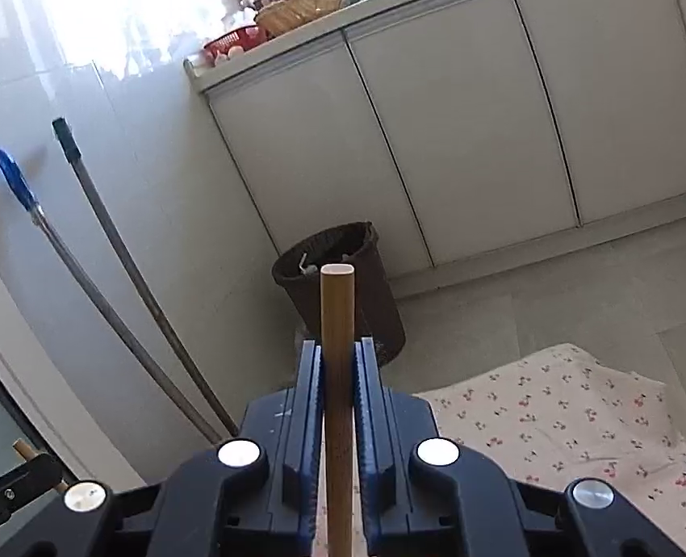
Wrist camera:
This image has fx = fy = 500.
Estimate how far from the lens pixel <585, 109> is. About 1022 mm.
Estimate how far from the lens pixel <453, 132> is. About 1123 mm.
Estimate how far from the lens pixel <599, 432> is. About 448 mm.
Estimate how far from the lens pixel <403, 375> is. About 1124 mm.
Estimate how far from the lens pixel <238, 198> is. About 1267 mm.
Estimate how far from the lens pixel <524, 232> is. About 1222 mm.
